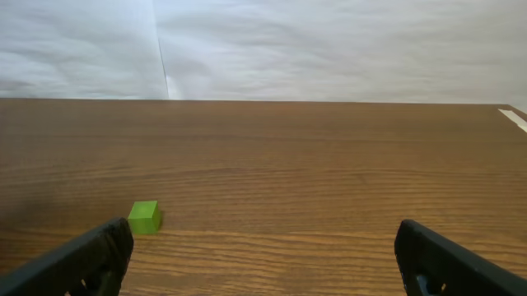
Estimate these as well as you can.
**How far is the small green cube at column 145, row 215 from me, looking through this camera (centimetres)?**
29.7cm

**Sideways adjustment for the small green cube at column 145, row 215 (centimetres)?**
left by 14.1cm

